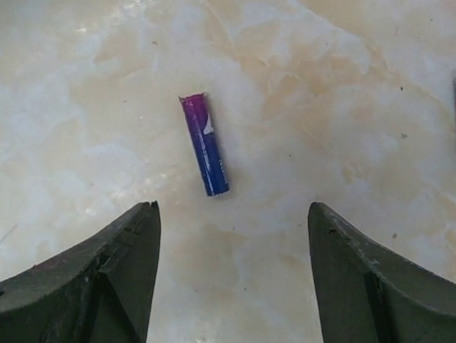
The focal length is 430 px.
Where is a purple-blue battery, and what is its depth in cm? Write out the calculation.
Location: (196, 111)
Opposite edges: (192, 95), (220, 193)
Size in the image = √((220 − 192)² + (193 − 95)²) = 102 px
Physical size ≈ 4.3 cm
Distance = focal length × physical size / size in the image = 430 × 4.3 / 102 = 18.1 cm
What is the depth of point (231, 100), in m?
0.188
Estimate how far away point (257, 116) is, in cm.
18.8
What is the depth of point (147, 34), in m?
0.189
